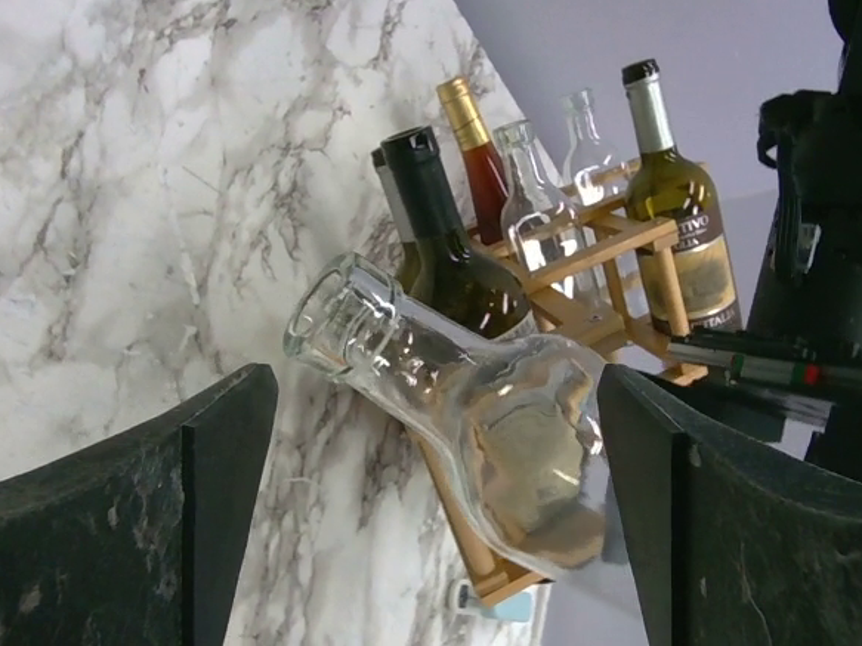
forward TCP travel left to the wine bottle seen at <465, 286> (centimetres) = 15.6
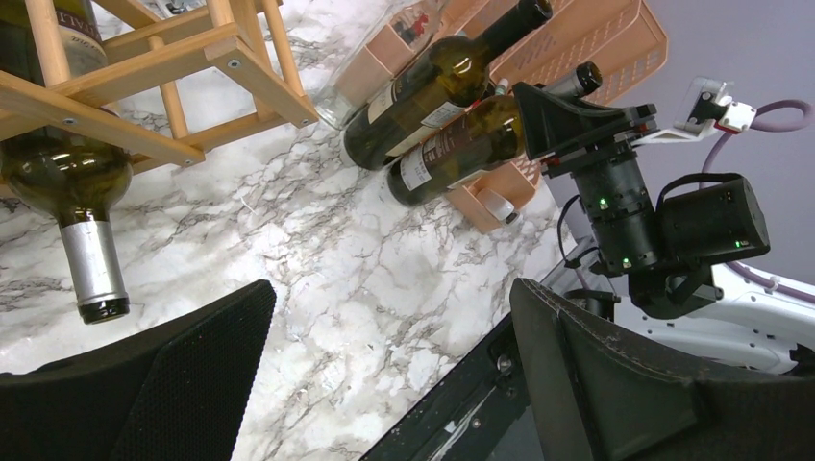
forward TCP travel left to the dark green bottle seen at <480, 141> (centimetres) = 28.7
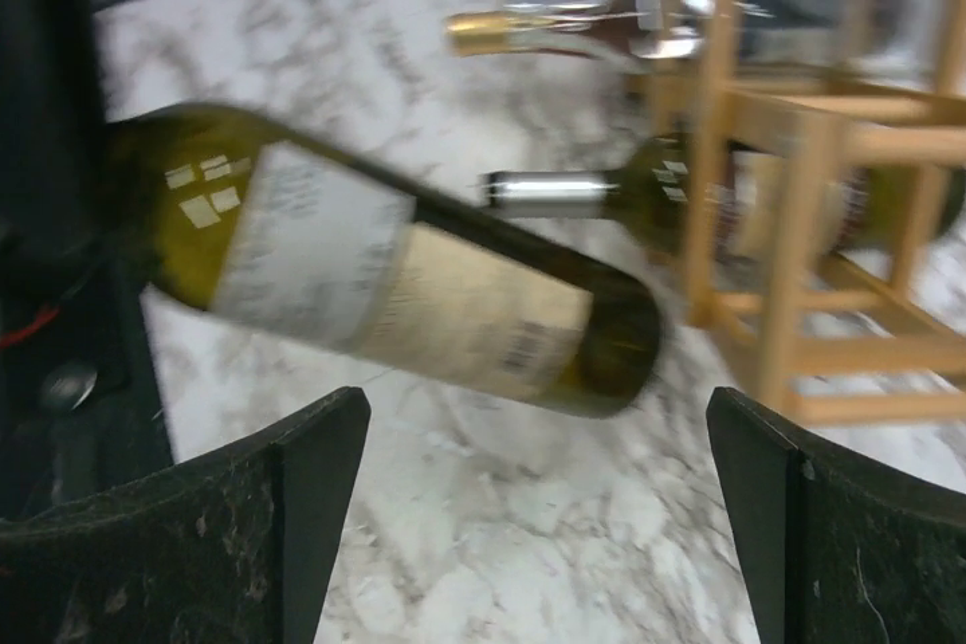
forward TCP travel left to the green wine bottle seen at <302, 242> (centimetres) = 5.3
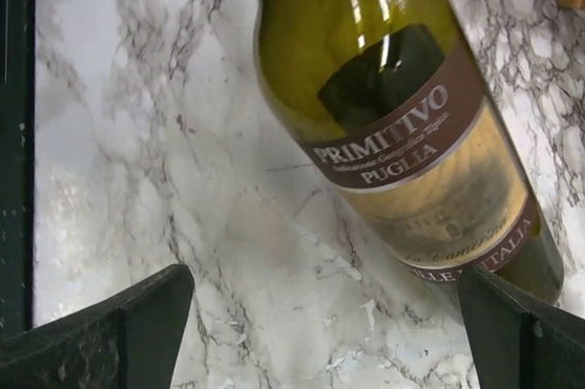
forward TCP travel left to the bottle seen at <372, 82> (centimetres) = 4.2
